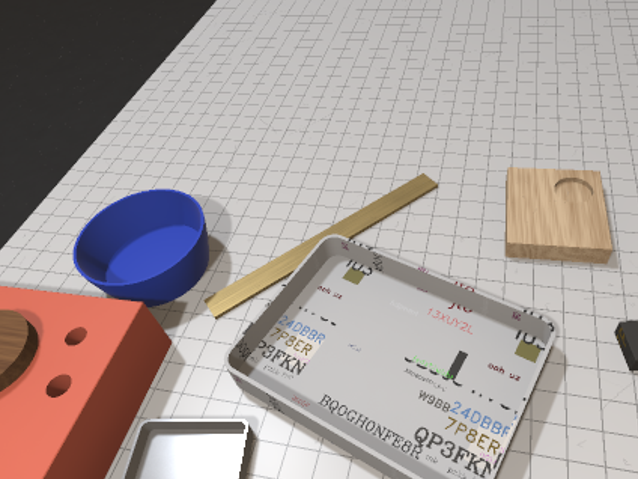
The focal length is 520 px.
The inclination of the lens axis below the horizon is 47°.
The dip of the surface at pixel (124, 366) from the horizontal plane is 90°.
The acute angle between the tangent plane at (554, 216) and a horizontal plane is 0°.
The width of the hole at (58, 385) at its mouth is 1.3 cm.
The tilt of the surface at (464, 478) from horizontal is 0°.
